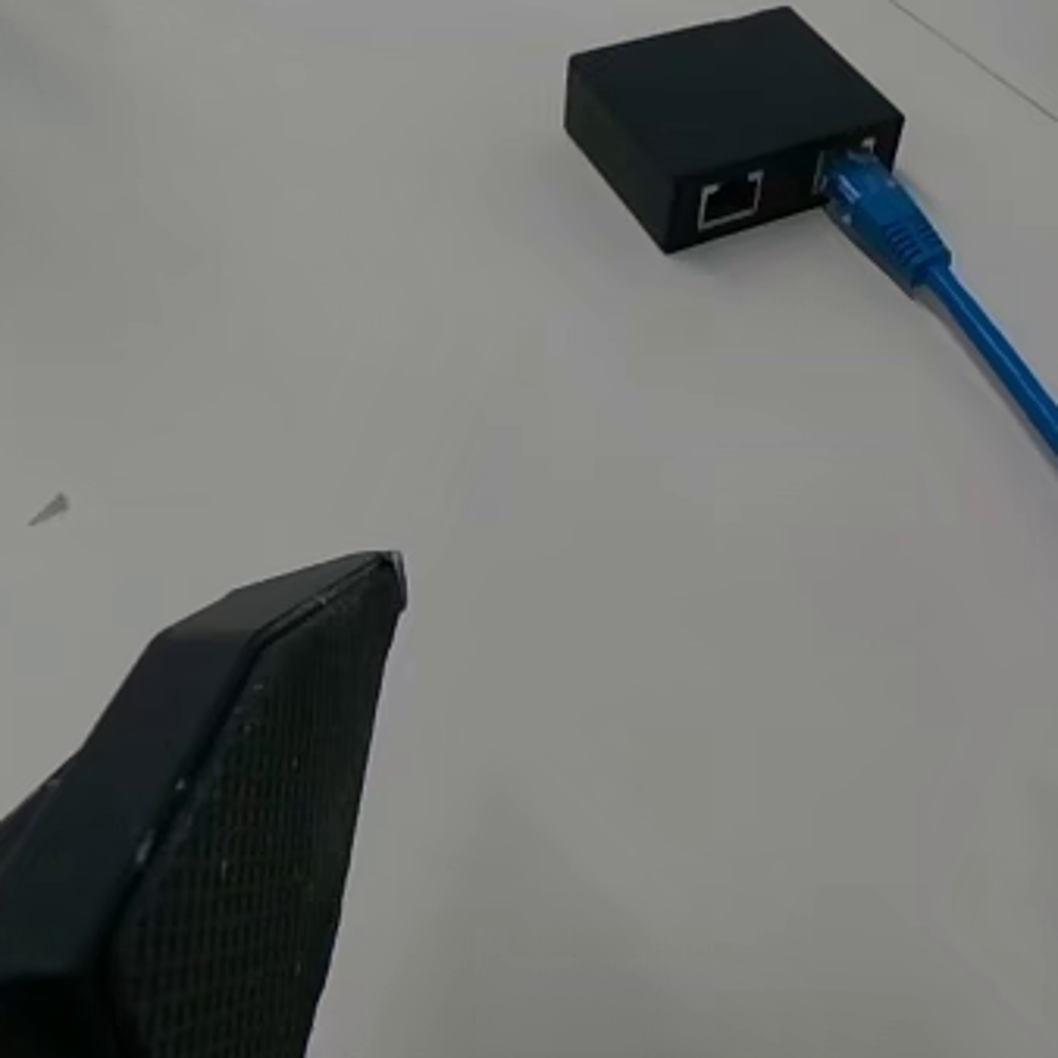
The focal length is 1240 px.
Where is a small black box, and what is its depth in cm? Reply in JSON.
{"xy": [708, 123], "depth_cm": 24.3}
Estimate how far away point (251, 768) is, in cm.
7.0
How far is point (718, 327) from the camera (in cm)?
23.3
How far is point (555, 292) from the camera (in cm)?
23.4
